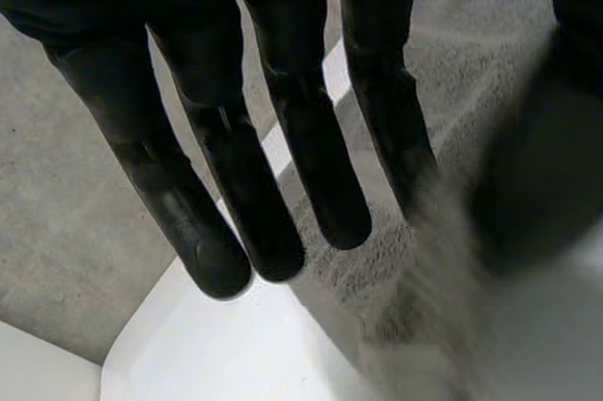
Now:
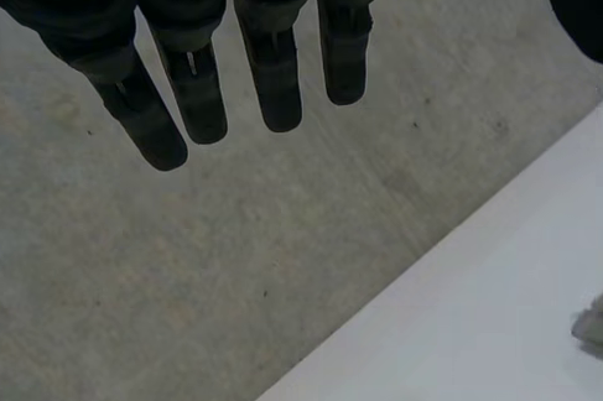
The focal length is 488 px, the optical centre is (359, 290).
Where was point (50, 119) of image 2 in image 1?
out of view
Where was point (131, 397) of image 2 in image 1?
[87, 225]
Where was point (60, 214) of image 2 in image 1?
out of view
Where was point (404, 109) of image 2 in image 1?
out of view
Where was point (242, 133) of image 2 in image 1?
out of view
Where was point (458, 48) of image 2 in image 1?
out of view
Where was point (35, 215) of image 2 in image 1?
out of view
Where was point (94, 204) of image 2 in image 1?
out of view
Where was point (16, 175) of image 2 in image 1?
out of view
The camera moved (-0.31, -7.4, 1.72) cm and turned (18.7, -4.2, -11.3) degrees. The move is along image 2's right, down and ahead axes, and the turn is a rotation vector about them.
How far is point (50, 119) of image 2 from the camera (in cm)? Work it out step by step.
In image 1: out of view, so can't triangulate
Estimated depth ≈ 54.8 cm
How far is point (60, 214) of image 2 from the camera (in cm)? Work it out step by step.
In image 1: out of view, so can't triangulate
Estimated depth ≈ 55.8 cm
